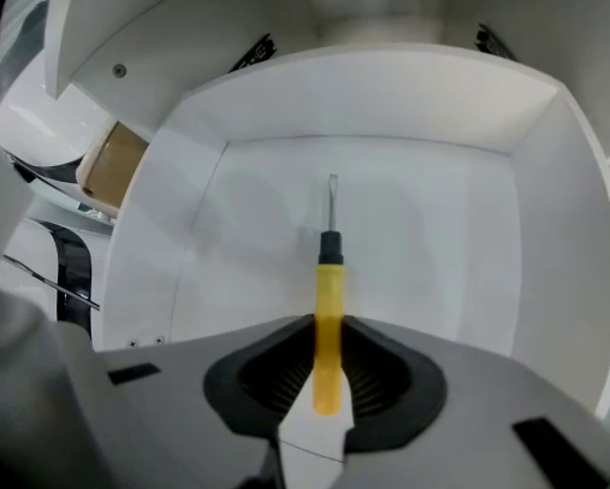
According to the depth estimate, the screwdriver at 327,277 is 11.0 centimetres from the camera.
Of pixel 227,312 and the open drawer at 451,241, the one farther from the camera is pixel 227,312.
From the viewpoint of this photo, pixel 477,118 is 8.1 centimetres away.
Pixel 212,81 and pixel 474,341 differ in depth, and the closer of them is pixel 474,341.
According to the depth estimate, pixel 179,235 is 18.0 centimetres from the camera.
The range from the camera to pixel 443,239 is 11.0 centimetres.
